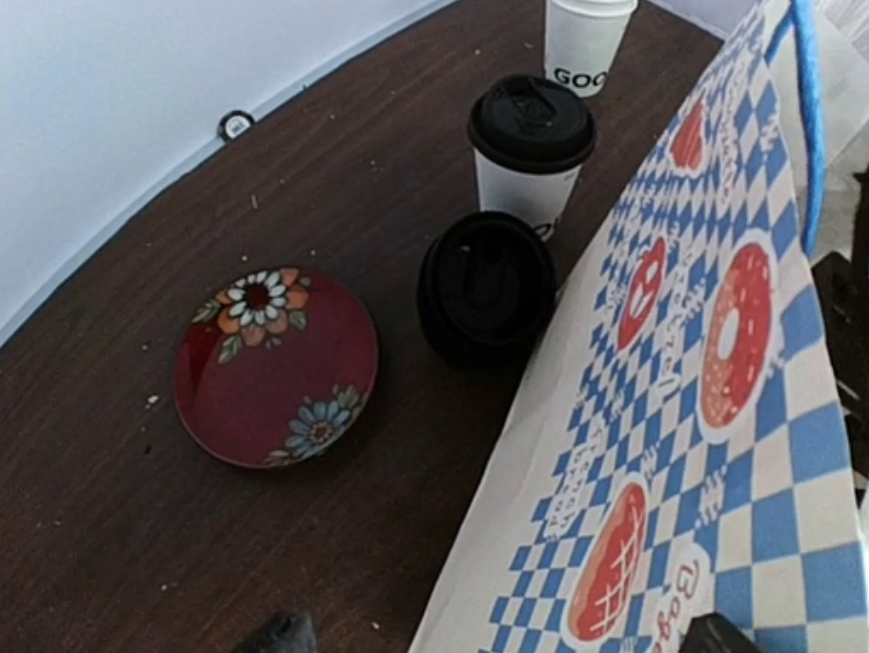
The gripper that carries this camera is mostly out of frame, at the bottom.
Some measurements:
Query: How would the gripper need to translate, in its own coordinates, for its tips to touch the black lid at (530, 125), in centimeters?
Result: 1.9 centimetres right, 7.5 centimetres up and 32.3 centimetres forward.
